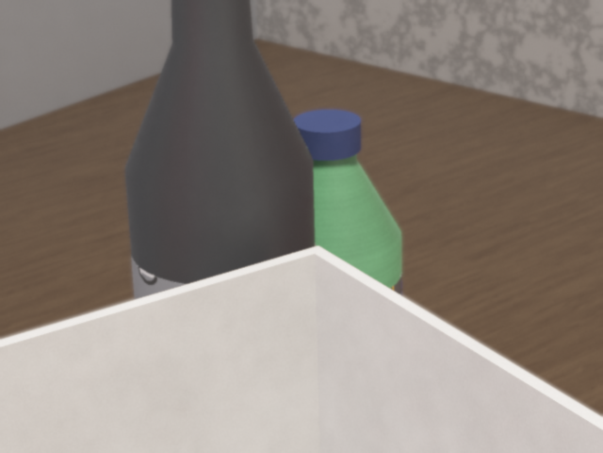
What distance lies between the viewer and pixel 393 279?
69.3 cm

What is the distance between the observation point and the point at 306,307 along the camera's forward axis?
587mm

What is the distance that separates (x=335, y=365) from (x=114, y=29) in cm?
349.7

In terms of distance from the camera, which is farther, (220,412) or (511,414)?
(220,412)

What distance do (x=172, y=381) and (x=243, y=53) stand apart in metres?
0.13

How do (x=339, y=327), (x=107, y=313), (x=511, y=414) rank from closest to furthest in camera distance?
1. (x=511, y=414)
2. (x=107, y=313)
3. (x=339, y=327)

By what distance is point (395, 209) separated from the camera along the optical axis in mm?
3272

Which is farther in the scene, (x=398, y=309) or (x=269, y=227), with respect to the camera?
(x=269, y=227)

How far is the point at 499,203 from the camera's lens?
3285mm

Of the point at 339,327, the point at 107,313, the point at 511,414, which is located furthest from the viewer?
the point at 339,327

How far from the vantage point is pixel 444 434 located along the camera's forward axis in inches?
21.05

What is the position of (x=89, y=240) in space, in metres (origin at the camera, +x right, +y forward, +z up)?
(-0.433, 3.166, -0.028)

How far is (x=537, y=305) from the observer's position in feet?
9.32

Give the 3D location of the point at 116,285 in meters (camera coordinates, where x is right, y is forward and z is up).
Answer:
(-0.355, 2.967, -0.113)

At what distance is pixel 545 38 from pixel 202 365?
3324 millimetres

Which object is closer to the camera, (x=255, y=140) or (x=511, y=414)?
(x=511, y=414)

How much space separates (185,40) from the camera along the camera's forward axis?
1.935ft

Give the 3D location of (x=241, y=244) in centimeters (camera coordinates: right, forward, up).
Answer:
(-2.3, 59.8, -0.7)

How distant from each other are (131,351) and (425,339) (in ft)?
0.34

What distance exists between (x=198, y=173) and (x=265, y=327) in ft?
0.21

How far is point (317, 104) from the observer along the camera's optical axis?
390.1 cm

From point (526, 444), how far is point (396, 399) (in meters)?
0.07

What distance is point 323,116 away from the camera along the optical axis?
68.6 cm
